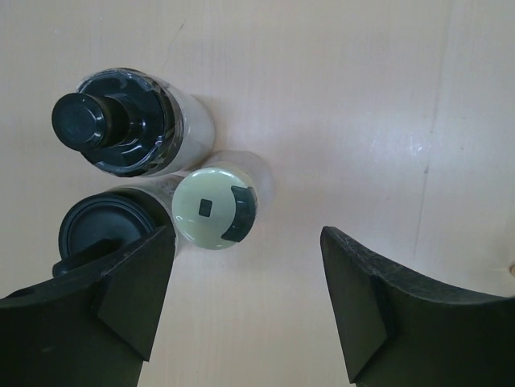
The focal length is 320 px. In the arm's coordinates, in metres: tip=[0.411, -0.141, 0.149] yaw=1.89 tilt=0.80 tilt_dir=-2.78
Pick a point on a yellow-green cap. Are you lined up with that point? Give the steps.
Yellow-green cap: at (214, 206)
Where the gripper would land, going straight down: (250, 223)
Offset right in the picture ≈ -0.020 m
Offset up in the picture ≈ 0.009 m
Picture right, in the arm's axes = (cos(yaw), sin(yaw)) = (cos(1.89), sin(1.89)) = (-0.314, 0.949)
Picture up, in the arm's axes = (-sin(yaw), cos(yaw)) = (-0.949, -0.314)
Move = offset right × picture right + offset up × picture up = -0.020 × (-0.314, 0.949) + 0.009 × (-0.949, -0.314) = (-0.002, -0.022) m
Goal = tip + move = (0.411, -0.141) + (-0.002, -0.022) = (0.409, -0.163) m
Distance to move = √((-0.002)² + (-0.022)²) = 0.022 m
Lined up (within 0.02 m)? 0.022 ≥ 0.02, so no
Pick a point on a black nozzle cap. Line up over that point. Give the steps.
Black nozzle cap: at (113, 121)
Where the gripper would land, going straight down: (250, 223)
Offset right in the picture ≈ -0.058 m
Offset up in the picture ≈ 0.051 m
Picture right, in the arm's axes = (cos(yaw), sin(yaw)) = (cos(1.89), sin(1.89)) = (-0.314, 0.949)
Picture up, in the arm's axes = (-sin(yaw), cos(yaw)) = (-0.949, -0.314)
Move = offset right × picture right + offset up × picture up = -0.058 × (-0.314, 0.949) + 0.051 × (-0.949, -0.314) = (-0.030, -0.071) m
Goal = tip + move = (0.411, -0.141) + (-0.030, -0.071) = (0.381, -0.212) m
Distance to move = √((-0.030)² + (-0.071)²) = 0.077 m
Lined up already (within 0.02 m)? 0.077 ≥ 0.02, so no
